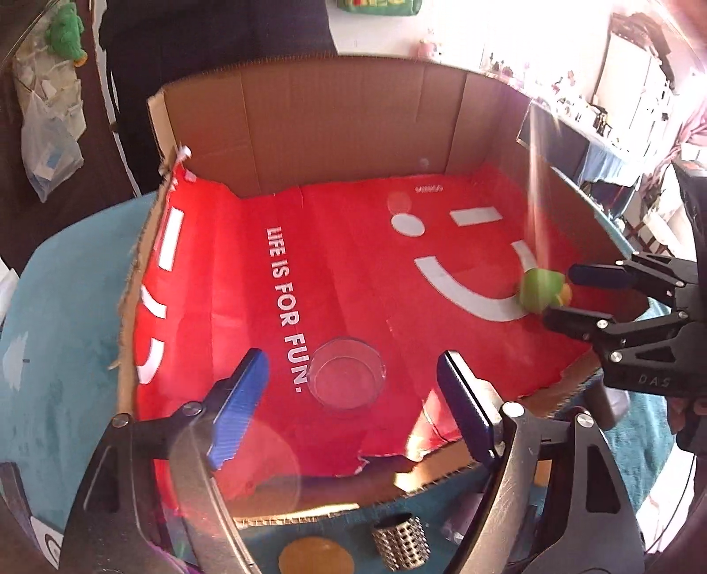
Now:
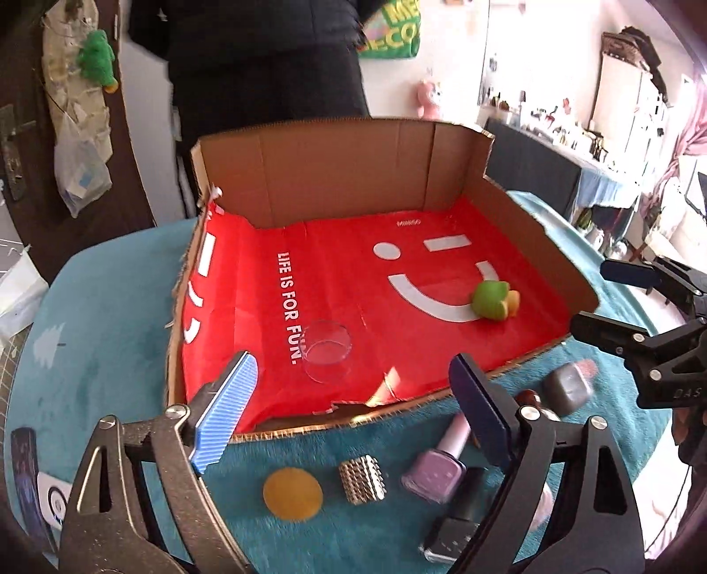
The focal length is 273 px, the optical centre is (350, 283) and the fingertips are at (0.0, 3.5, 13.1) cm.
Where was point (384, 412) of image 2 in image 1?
[436, 471]
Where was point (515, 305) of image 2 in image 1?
[567, 299]
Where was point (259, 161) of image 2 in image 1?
[241, 110]
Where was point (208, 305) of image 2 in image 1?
[174, 313]
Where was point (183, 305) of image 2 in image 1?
[135, 320]
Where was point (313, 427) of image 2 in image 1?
[341, 507]
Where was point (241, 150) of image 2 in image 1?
[218, 96]
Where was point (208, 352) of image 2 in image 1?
[178, 385]
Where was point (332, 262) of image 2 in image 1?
[340, 240]
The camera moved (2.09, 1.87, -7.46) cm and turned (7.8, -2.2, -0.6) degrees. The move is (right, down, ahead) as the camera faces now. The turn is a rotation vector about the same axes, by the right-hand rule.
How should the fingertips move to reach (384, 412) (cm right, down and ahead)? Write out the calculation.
Match in image 1: (436, 471)
Lens distortion: too large to triangulate
Depth by eye ≈ 15.7 cm
Right of the camera ≈ 2.1 cm
Down from the camera ≈ 8.1 cm
From the fingertips = (right, down, depth) - fingertips = (2.1, 8.1, 15.7) - (0.0, 3.5, 13.1) = (2.1, 4.6, 2.6) cm
Between the fingers? no
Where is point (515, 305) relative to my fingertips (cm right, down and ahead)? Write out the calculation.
Match in image 1: (567, 299)
Lens distortion: too large to triangulate
Depth by eye ≈ 23.9 cm
Right of the camera ≈ 16.5 cm
Down from the camera ≈ 2.2 cm
From the fingertips = (right, down, depth) - fingertips = (16.5, 2.2, 23.9) - (0.0, 3.5, 13.1) = (16.5, -1.3, 10.8) cm
Between the fingers? no
